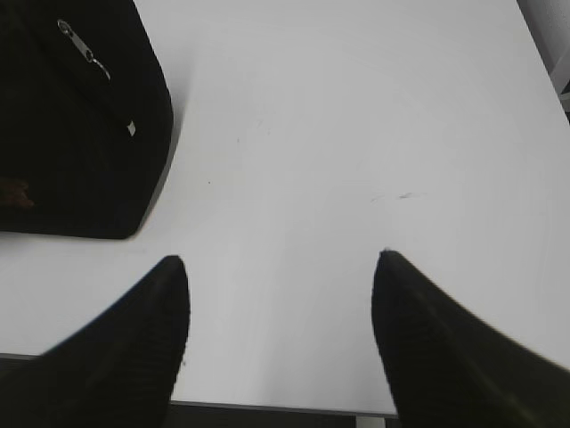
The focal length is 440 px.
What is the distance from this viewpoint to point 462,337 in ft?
0.26

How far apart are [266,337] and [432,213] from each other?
182 mm

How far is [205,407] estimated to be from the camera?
12.05 inches

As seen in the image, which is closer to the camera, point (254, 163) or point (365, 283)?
point (365, 283)

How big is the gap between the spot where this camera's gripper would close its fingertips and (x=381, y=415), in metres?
0.23

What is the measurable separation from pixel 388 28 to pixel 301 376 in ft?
1.38

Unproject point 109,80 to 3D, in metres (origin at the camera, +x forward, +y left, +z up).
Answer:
(0.330, 0.134, 0.088)

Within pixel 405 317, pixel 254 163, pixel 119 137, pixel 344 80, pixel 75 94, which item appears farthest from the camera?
pixel 344 80

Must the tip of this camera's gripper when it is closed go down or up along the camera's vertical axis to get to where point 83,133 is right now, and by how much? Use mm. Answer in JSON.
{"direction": "up", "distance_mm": 72}

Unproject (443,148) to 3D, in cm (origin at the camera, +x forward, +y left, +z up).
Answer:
(43.4, -15.5, 4.9)

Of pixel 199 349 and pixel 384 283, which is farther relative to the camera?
pixel 199 349

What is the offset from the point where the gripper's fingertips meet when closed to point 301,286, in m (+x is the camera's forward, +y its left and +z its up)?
(0.232, -0.013, -0.046)

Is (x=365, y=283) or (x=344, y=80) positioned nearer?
(x=365, y=283)

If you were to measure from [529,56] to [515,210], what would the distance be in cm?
22.4

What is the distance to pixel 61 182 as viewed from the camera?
0.33 metres

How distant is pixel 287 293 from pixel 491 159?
0.24m

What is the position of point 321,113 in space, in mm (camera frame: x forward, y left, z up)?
(462, -37, 89)

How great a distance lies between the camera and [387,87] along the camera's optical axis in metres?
0.48

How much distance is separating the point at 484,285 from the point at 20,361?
0.36m

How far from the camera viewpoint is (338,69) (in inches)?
19.70

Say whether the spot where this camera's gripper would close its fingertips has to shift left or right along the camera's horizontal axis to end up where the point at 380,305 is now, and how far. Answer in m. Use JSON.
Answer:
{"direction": "right", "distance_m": 0.025}

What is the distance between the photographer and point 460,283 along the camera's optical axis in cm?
35.5

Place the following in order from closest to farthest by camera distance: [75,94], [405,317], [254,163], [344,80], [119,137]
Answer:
1. [405,317]
2. [75,94]
3. [119,137]
4. [254,163]
5. [344,80]

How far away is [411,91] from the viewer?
18.91 inches

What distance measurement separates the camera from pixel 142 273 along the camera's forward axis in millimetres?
361

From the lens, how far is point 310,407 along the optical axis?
30.4cm

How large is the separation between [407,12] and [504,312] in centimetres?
39.1
